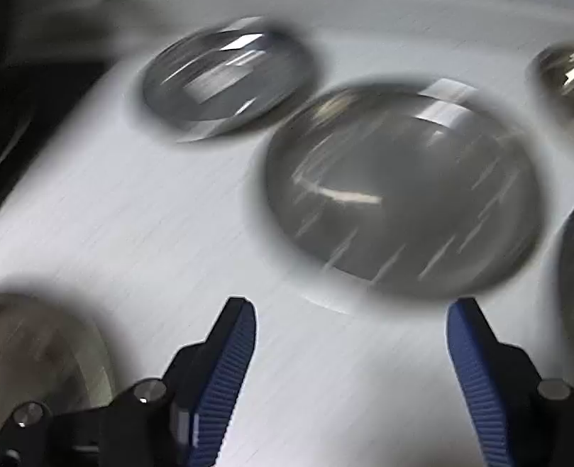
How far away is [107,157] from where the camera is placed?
323 mm

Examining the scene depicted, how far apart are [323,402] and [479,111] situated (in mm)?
237

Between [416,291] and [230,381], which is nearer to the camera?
[230,381]

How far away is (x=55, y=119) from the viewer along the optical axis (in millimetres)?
374

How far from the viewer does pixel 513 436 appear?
0.07 m

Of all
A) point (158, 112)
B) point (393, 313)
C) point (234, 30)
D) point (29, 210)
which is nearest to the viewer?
point (393, 313)

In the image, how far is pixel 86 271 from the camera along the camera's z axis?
0.26 metres

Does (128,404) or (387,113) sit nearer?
(128,404)

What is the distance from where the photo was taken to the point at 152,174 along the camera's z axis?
0.986 feet

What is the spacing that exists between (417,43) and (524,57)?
0.10 metres

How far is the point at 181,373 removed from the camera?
0.09 m

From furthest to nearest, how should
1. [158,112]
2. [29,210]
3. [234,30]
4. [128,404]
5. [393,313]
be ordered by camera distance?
[234,30]
[158,112]
[29,210]
[393,313]
[128,404]

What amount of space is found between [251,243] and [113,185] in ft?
0.41

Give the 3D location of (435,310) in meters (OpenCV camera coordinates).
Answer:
(0.074, 0.040, 0.209)

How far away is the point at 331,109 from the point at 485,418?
0.861 ft

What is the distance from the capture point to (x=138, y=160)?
31.4 centimetres

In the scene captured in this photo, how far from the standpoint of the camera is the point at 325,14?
38.2 cm

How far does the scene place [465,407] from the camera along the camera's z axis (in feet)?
0.58

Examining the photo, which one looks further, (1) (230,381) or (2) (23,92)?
(2) (23,92)

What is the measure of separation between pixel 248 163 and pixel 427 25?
0.725ft

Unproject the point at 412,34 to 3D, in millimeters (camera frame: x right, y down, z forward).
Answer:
(115, -188, 369)

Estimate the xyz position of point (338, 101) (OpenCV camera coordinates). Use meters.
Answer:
(0.037, -0.097, 0.310)

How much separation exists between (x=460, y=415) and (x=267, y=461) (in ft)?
0.29
